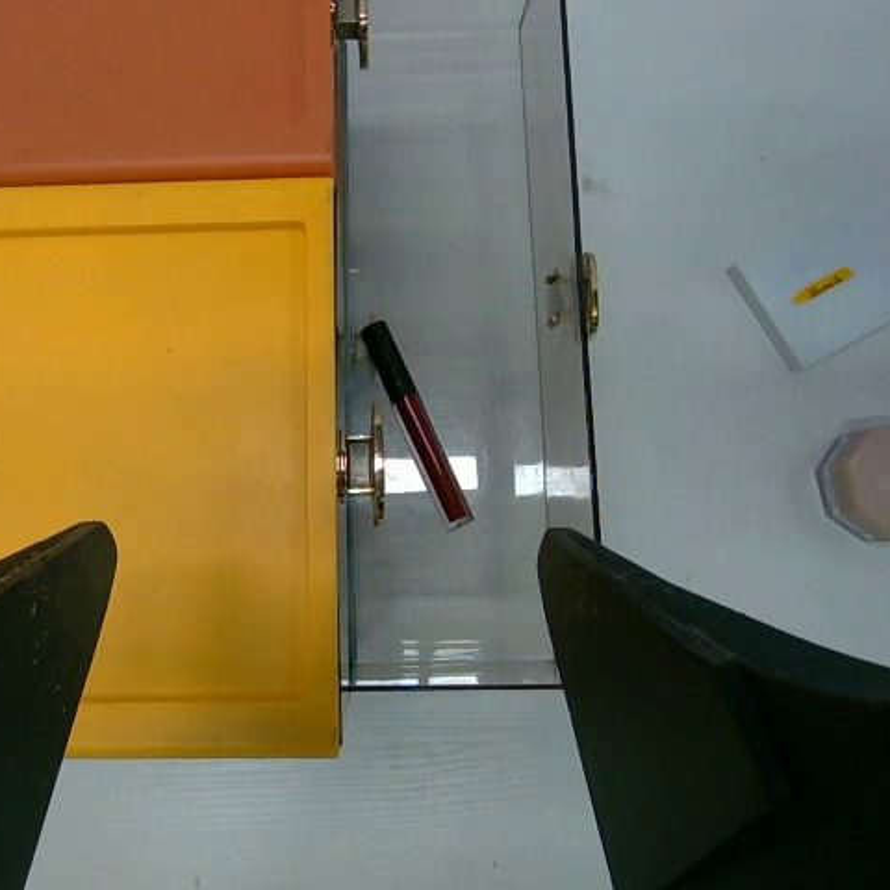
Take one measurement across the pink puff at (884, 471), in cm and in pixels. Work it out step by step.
Actual span ≈ 6.5 cm
Edge pixels: (884, 423), (884, 542)
Span in pixels = 542 - 423 = 119 px
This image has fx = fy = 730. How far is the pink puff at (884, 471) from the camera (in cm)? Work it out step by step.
Depth = focal length * actual span / span in pixels = 730 * 6.5 / 119 = 39.9 cm
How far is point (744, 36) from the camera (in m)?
0.46
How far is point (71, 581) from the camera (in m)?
0.13
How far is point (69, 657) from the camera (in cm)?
12.8
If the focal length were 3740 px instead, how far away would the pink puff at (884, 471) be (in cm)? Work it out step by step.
Depth = focal length * actual span / span in pixels = 3740 * 6.5 / 119 = 204.3 cm
